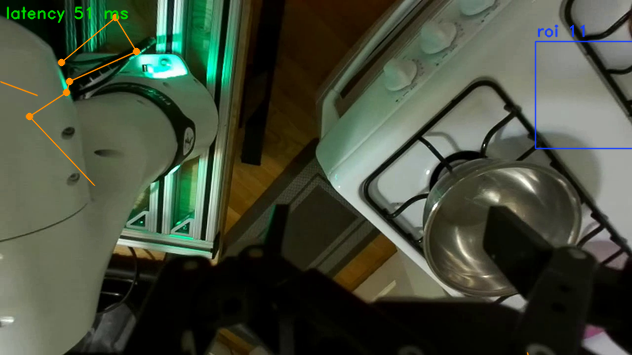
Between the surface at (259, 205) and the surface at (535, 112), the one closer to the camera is the surface at (535, 112).
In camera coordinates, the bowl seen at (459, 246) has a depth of 531 mm.
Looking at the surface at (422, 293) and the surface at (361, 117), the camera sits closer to the surface at (361, 117).
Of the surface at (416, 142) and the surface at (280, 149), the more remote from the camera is the surface at (280, 149).
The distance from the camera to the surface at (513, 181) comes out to 479 mm.
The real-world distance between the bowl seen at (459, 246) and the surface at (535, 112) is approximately 212 mm.
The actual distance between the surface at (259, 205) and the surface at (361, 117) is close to 1047 mm.
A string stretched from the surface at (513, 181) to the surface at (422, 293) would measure 711 mm.
